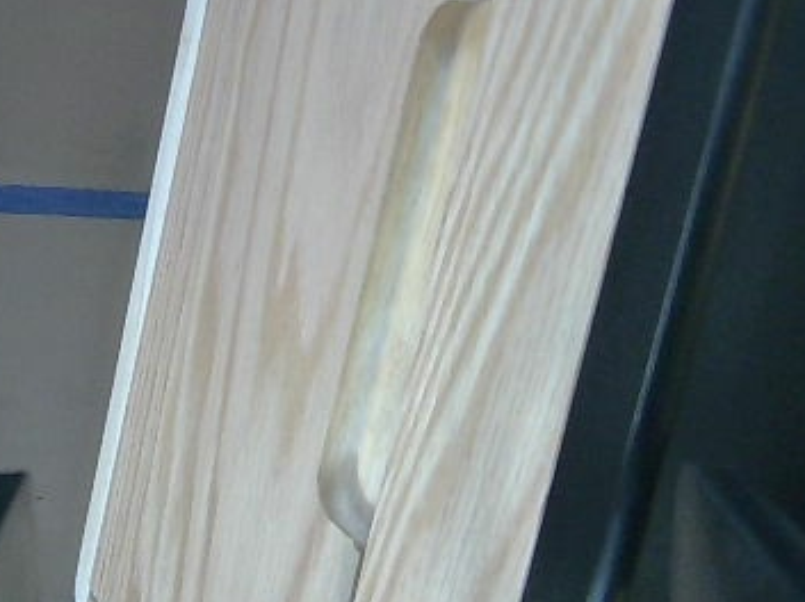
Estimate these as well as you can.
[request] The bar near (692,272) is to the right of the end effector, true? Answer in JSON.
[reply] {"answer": true}
